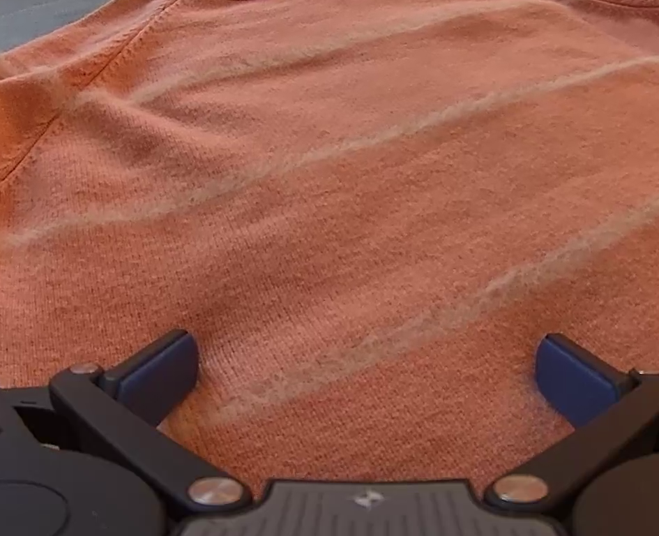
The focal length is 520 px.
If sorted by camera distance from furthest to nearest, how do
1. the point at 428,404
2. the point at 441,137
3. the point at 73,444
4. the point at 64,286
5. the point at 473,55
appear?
the point at 473,55 > the point at 441,137 > the point at 64,286 > the point at 428,404 > the point at 73,444

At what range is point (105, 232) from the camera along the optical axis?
0.178 meters

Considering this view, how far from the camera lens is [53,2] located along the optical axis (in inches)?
13.60

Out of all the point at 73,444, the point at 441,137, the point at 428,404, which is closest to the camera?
the point at 73,444

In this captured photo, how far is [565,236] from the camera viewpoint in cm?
17.3

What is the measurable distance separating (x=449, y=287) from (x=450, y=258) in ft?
0.041

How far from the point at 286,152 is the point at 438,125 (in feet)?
0.219

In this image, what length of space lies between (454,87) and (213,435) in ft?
0.623

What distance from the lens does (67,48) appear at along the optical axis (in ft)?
0.903

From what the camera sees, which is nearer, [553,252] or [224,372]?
[224,372]

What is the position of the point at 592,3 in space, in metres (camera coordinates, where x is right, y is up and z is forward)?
(0.193, 0.192, 0.313)

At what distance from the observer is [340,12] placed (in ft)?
0.970

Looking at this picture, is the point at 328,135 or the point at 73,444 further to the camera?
the point at 328,135

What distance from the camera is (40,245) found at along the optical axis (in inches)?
6.77

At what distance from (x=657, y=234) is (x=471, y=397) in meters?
0.107

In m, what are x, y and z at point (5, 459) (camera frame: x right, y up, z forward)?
(-0.048, -0.030, 0.063)

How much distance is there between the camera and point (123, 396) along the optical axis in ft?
0.340

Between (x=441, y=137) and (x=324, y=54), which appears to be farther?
(x=324, y=54)

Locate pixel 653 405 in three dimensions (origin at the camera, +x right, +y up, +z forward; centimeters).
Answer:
(5.6, -2.6, 7.7)

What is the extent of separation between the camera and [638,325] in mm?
149

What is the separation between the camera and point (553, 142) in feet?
0.685

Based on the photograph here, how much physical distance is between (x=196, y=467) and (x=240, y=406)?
67 millimetres

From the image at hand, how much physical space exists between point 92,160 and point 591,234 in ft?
0.666
